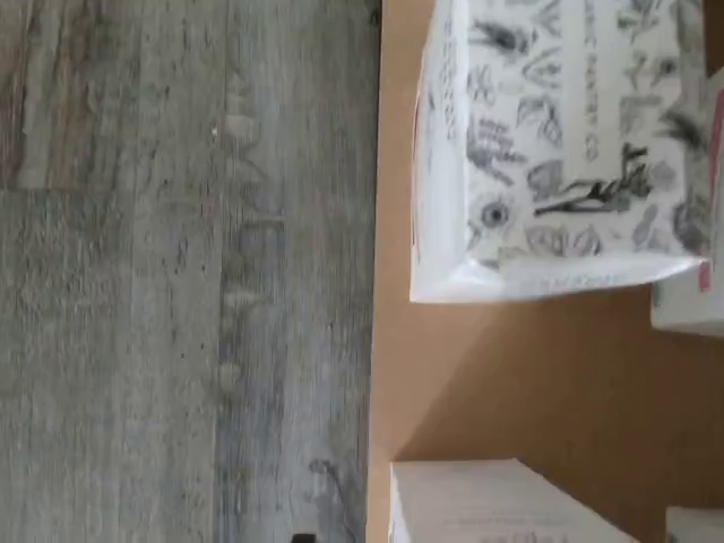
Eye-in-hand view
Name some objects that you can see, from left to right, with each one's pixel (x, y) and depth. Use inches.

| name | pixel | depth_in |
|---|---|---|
| white box | [494, 501] | 9.7 |
| white patterned box | [561, 146] | 6.9 |
| brown cardboard sheet | [623, 415] | 13.9 |
| white box | [692, 301] | 12.2 |

